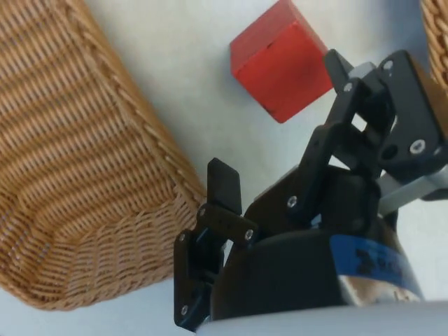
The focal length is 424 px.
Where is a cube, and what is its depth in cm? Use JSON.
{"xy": [280, 61], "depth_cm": 24.9}
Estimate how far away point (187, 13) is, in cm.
28.4
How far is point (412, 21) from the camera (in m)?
0.289
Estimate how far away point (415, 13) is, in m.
0.285
